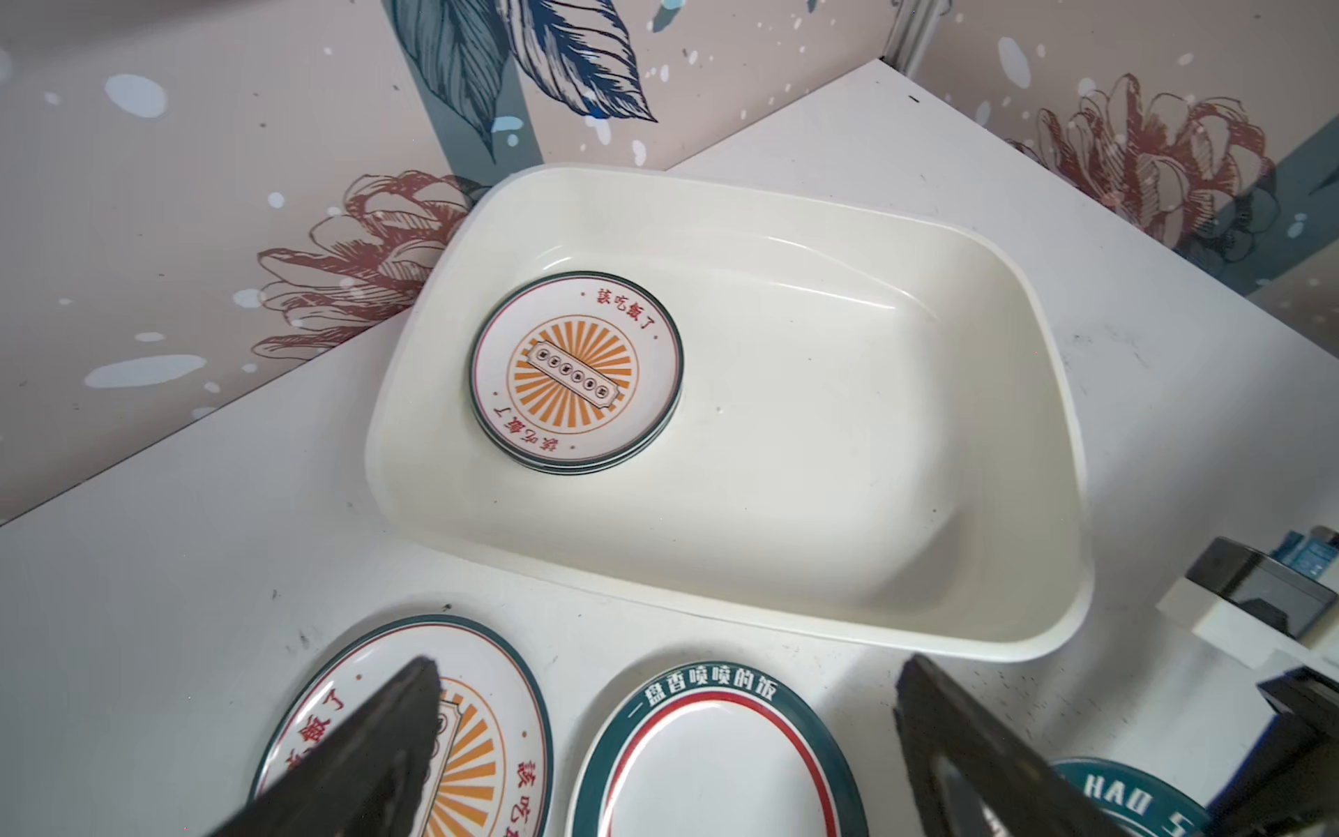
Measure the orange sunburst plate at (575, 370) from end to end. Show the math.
Actual span ~ 17.7 cm
Endpoints: (470, 373), (681, 373)
Apparent span = 681 - 470 = 211 px
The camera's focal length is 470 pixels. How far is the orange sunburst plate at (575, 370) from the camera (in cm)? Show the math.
Depth = focal length * actual span / apparent span = 470 * 17.7 / 211 = 39.4 cm
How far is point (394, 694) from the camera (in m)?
0.081
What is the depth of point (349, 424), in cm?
40.5
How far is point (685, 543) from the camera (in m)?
0.365
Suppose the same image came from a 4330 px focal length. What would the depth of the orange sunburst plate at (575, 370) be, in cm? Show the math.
Depth = focal length * actual span / apparent span = 4330 * 17.7 / 211 = 363.2 cm
